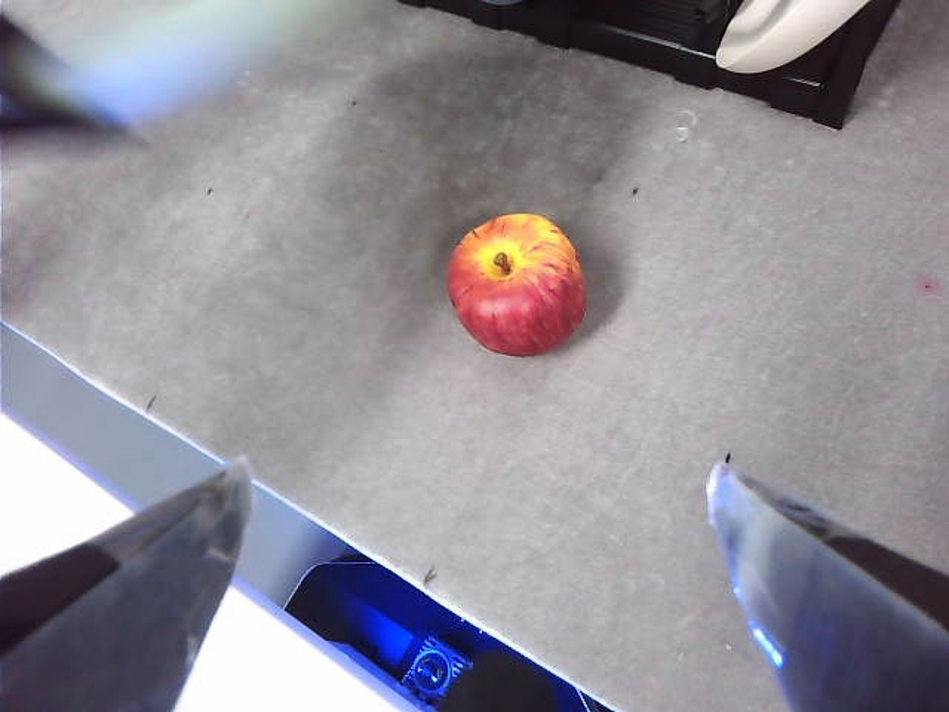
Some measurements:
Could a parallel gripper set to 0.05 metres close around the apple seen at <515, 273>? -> No.
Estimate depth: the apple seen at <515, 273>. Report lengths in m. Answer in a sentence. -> The apple seen at <515, 273> lies at roughly 0.326 metres from the camera.
